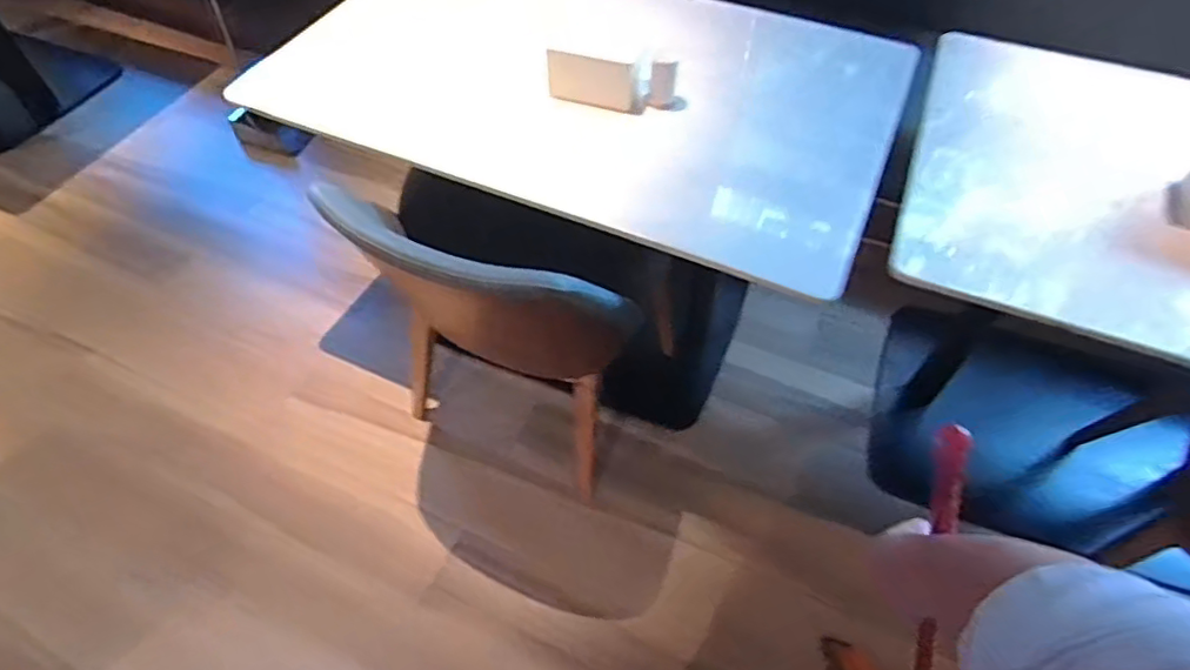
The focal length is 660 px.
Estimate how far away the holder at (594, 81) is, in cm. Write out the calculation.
Edges: (547, 73), (639, 89)
Real size ≈ 18.2 cm
Apparent size = √((639 − 547)² + (89 − 73)²) = 93 px
Distance from the camera = focal length × real size ÷ apparent size = 660 × 18.2 ÷ 93 = 129.2 cm
